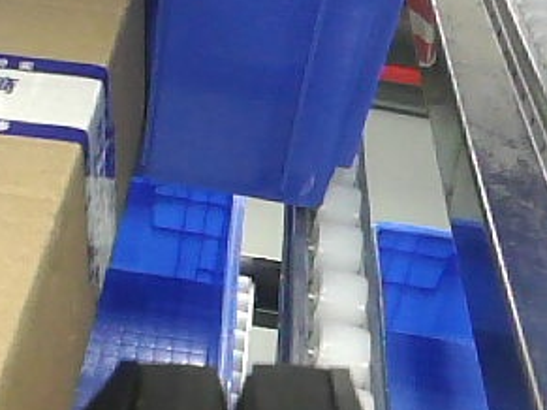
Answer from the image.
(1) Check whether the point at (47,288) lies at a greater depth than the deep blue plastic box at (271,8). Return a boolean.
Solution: False
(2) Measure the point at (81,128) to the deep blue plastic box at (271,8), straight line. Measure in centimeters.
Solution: 14.3 cm.
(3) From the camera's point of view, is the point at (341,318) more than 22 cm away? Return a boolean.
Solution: True
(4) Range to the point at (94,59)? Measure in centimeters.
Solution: 30.9 cm.
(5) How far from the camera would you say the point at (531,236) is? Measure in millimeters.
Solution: 419 mm.
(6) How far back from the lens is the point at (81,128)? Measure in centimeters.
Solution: 27.0 cm.
